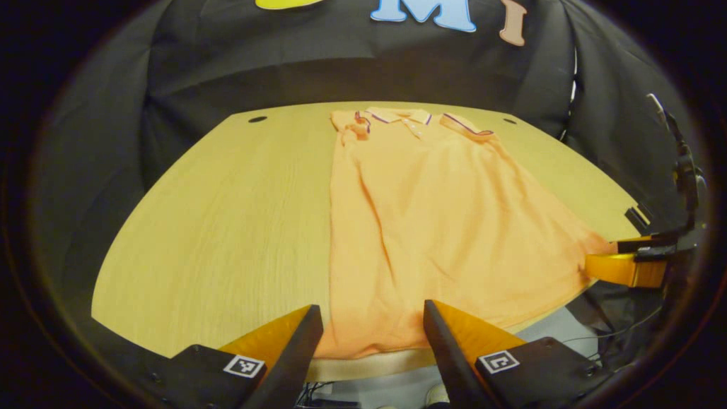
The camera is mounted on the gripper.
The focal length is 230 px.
The camera's distance to the spot at pixel (228, 253) comes out to 0.20 m.
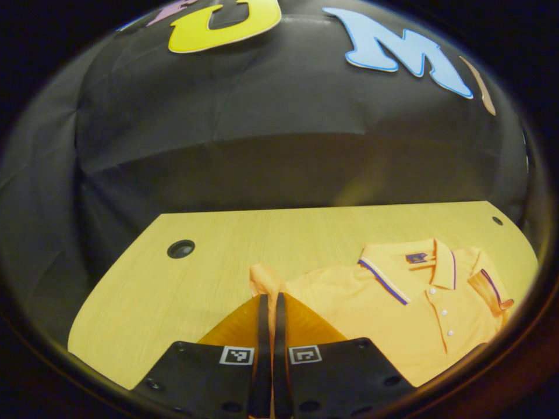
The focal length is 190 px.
The camera's distance to the wooden table at (160, 291) comes out to 0.20 m.
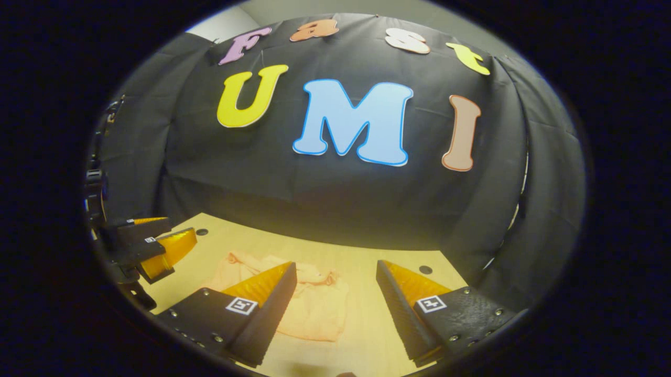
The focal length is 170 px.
The camera's distance to the spot at pixel (224, 100) comes out to 0.47 m.
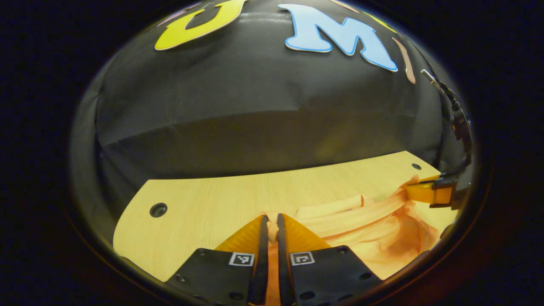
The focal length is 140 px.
The camera's distance to the pale wooden table at (221, 199) comes out to 0.26 m.
